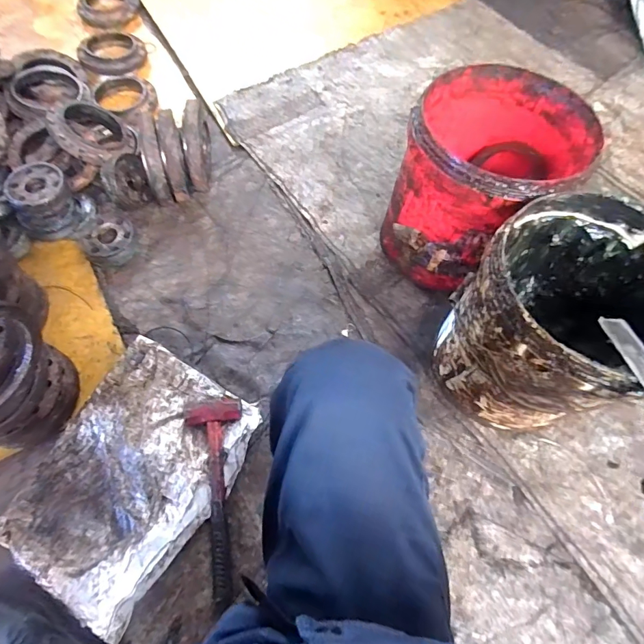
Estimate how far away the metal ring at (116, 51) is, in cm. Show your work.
Edges: (77, 54), (147, 54)
Actual size ≈ 20.3 cm
Apparent size = 147 - 77 = 70 px
Focal length ≈ 420 px
Depth = focal length * actual size / apparent size = 420 * 20.3 / 70 = 121.8 cm
